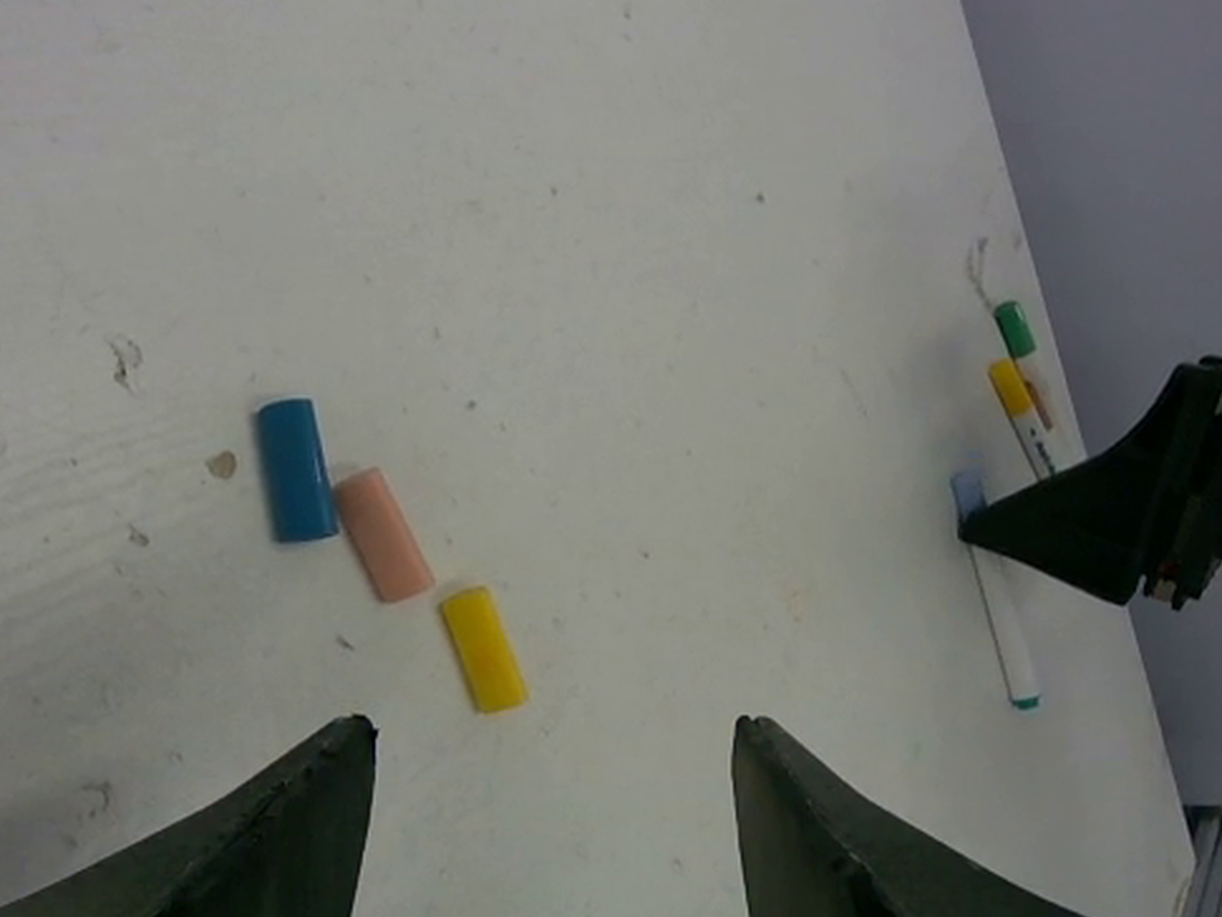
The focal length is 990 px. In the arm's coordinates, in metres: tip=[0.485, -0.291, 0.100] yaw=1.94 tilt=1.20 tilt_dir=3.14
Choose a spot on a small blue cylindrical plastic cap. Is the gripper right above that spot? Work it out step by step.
Small blue cylindrical plastic cap: pixel (288, 427)
Spot straight below the gripper: (290, 741)
Offset right in the image ≈ -0.011 m
Offset up in the image ≈ 0.065 m
Image right, in the arm's axes = (cos(yaw), sin(yaw)) = (cos(1.94), sin(1.94)) = (-0.361, 0.933)
Image up, in the arm's axes = (-sin(yaw), cos(yaw)) = (-0.933, -0.361)
Move = offset right × image right + offset up × image up = -0.011 × (-0.361, 0.933) + 0.065 × (-0.933, -0.361) = (-0.057, -0.034) m
New position = tip + move = (0.485, -0.291) + (-0.057, -0.034) = (0.428, -0.325) m
Distance to move = √((-0.057)² + (-0.034)²) = 0.066 m
Lined up (within 0.02 m)? 0.066 ≥ 0.02, so no
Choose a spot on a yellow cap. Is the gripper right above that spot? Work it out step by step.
Yellow cap: pixel (1004, 371)
Spot straight below the gripper: (290, 741)
Offset right in the image ≈ 0.382 m
Offset up in the image ≈ 0.202 m
Image right, in the arm's axes = (cos(yaw), sin(yaw)) = (cos(1.94), sin(1.94)) = (-0.361, 0.933)
Image up, in the arm's axes = (-sin(yaw), cos(yaw)) = (-0.933, -0.361)
Move = offset right × image right + offset up × image up = 0.382 × (-0.361, 0.933) + 0.202 × (-0.933, -0.361) = (-0.326, 0.283) m
New position = tip + move = (0.485, -0.291) + (-0.326, 0.283) = (0.159, -0.008) m
Distance to move = √((-0.326)² + 0.283²) = 0.432 m
Lined up (within 0.02 m)? 0.432 ≥ 0.02, so no
